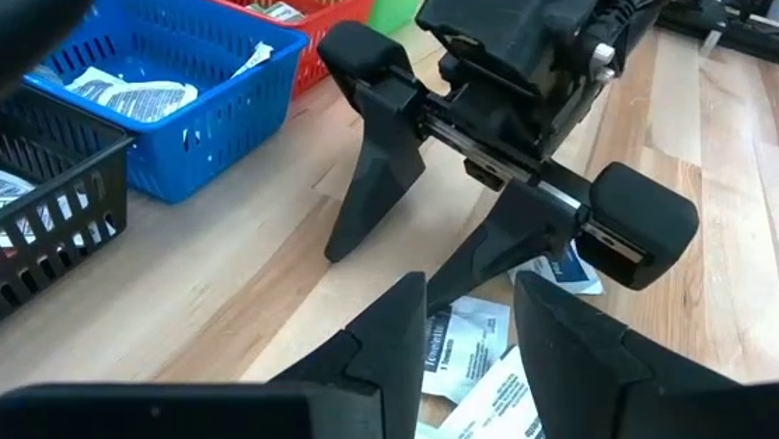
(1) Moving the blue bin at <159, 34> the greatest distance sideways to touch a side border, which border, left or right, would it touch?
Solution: right
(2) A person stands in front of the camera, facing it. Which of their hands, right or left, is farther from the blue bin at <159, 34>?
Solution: left
